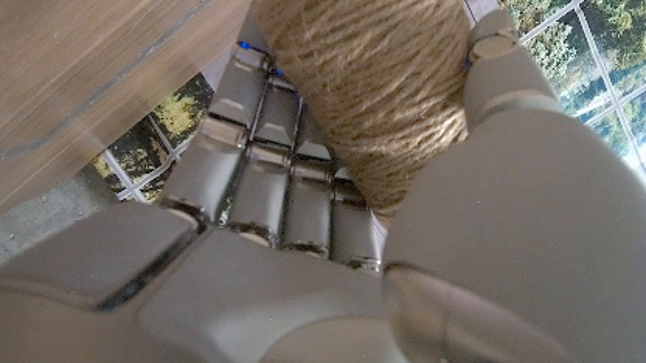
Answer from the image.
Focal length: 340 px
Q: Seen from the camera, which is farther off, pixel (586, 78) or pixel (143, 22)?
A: I'd go with pixel (586, 78).
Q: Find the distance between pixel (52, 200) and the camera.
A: Roughly 25.4 inches.
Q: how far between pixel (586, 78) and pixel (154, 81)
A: I'd say 28.4 inches.
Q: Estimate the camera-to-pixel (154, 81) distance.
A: 19.3 inches.
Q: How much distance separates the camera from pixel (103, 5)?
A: Roughly 9.5 inches from the viewpoint.
